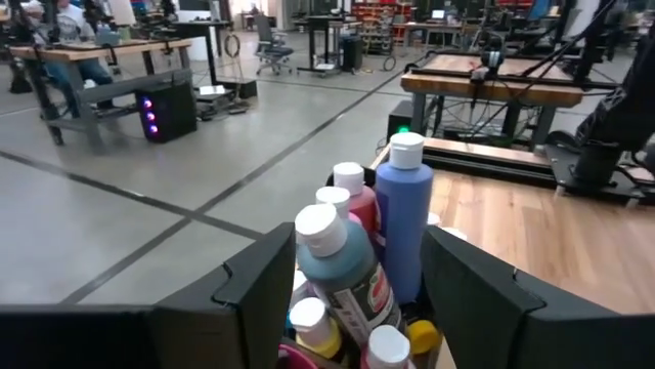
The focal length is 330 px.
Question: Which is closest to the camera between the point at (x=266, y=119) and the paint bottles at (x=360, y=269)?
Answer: paint bottles at (x=360, y=269)

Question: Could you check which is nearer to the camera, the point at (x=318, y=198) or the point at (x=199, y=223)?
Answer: point at (x=318, y=198)

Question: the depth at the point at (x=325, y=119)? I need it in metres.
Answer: 3.83

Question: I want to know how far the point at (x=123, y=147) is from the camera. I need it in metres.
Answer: 3.09

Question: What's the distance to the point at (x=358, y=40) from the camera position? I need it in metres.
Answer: 5.91

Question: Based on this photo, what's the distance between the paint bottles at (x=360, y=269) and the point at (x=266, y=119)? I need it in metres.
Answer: 3.80

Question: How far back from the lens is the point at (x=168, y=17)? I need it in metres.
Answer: 3.52

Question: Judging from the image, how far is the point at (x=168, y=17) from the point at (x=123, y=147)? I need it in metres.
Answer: 1.52

